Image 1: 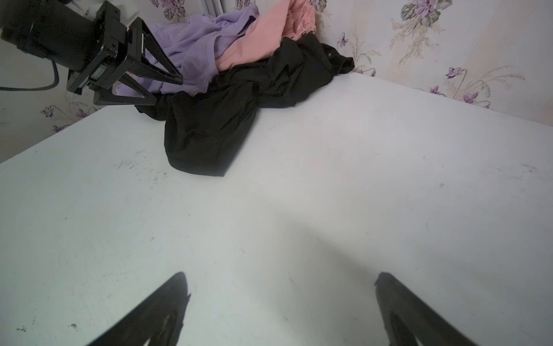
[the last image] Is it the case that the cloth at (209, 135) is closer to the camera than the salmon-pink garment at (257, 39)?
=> yes
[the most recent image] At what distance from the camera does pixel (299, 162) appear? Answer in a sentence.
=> The z-distance from the camera to pixel (299, 162) is 11.3 inches.
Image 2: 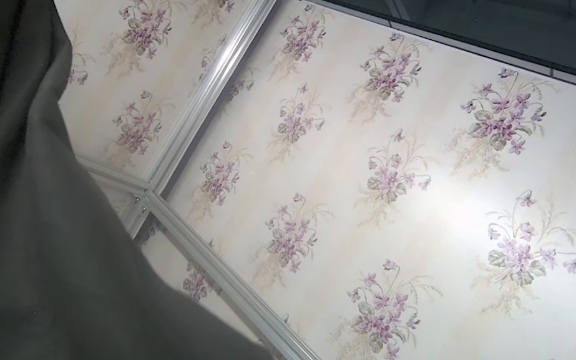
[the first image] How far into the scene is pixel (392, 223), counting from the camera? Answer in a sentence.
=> The range from the camera to pixel (392, 223) is 8.7 inches.
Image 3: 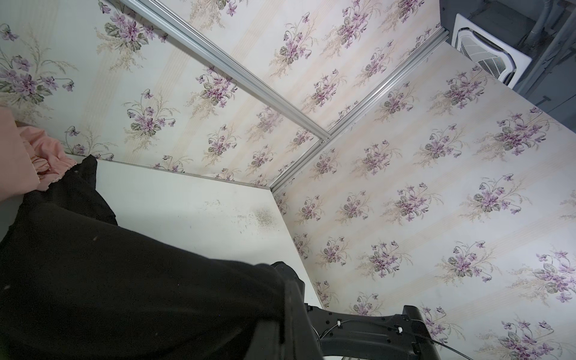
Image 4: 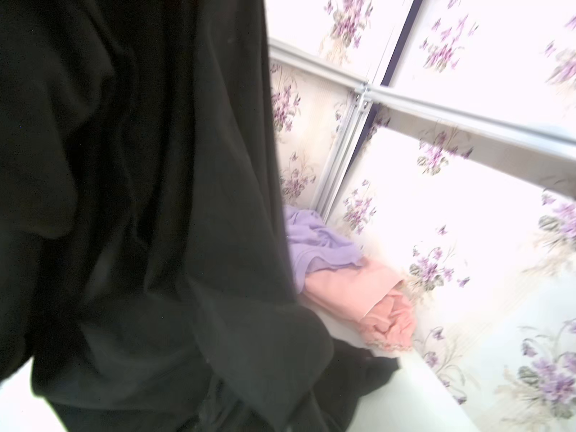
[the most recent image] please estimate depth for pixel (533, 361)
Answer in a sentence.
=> In camera coordinates, pixel (533, 361) has a depth of 14.6 inches.
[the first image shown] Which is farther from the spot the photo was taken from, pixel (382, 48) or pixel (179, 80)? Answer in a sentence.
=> Of pixel (382, 48) and pixel (179, 80), the more remote from the camera is pixel (382, 48).
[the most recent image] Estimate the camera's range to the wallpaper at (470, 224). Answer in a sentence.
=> In camera coordinates, the wallpaper at (470, 224) has a depth of 18.2 inches.
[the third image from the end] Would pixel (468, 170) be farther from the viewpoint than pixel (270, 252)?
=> no
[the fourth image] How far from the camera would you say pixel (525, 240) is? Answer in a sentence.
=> Along the camera's viewing axis, pixel (525, 240) is 15.6 inches out.
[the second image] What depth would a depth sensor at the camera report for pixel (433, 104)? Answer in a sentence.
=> The photo places pixel (433, 104) at a depth of 31.0 inches.
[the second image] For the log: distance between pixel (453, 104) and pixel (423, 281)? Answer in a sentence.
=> In the real scene, pixel (453, 104) and pixel (423, 281) are separated by 11.4 inches, point to point.
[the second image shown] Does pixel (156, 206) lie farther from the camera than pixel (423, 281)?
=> yes
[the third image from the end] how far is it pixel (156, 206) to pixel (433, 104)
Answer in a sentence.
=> Measured in 3D, the distance from pixel (156, 206) to pixel (433, 104) is 23.4 inches.
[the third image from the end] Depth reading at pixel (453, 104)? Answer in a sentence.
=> The photo places pixel (453, 104) at a depth of 30.4 inches.
